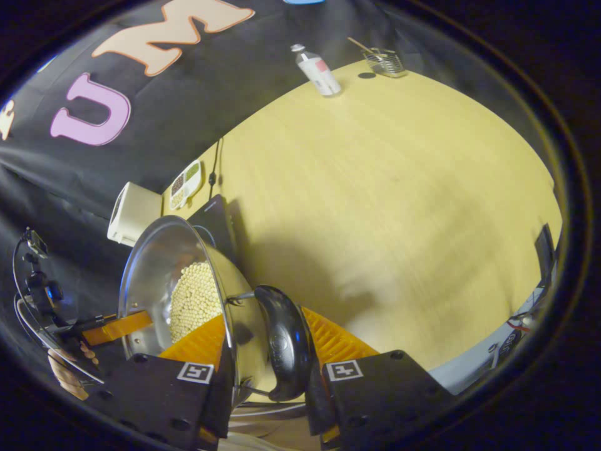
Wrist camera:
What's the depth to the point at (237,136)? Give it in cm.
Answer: 52.8cm
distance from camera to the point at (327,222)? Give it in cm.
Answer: 30.6cm
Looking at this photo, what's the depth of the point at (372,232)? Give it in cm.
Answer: 26.6cm
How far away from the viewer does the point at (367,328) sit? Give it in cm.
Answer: 21.4cm
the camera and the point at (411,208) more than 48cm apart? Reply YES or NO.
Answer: NO
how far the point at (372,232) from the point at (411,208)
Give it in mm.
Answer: 69mm
